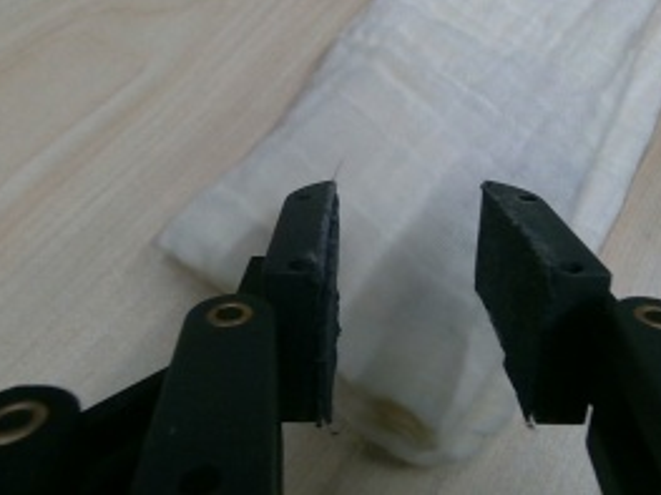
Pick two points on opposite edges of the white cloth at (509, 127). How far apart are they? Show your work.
True size ~ 9.3 cm
Endpoints: (372, 6), (613, 219)
Apparent size = sqrt((613 - 372)**2 + (219 - 6)**2) = 322 px
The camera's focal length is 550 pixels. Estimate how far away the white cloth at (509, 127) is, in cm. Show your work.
Distance from the camera = focal length * true size / apparent size = 550 * 9.3 / 322 = 15.9 cm
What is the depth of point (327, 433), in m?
0.117
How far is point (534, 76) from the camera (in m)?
0.162
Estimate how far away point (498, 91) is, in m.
0.158
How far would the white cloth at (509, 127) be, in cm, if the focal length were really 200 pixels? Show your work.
Distance from the camera = focal length * true size / apparent size = 200 * 9.3 / 322 = 5.8 cm
